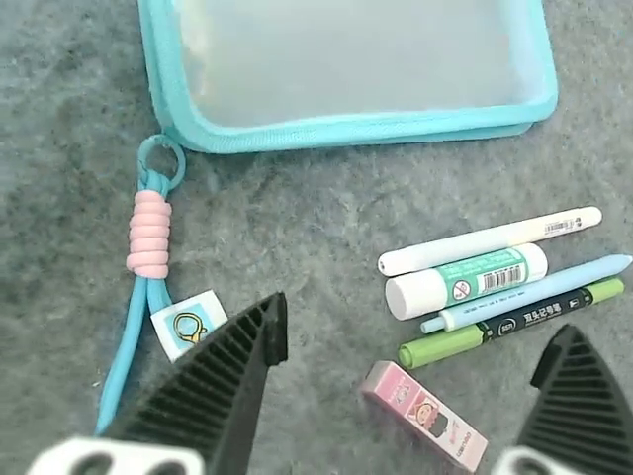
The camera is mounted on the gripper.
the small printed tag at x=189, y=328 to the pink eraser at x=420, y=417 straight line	10.4 centimetres
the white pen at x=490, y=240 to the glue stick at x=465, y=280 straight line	3.1 centimetres
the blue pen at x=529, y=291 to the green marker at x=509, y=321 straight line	2.0 centimetres
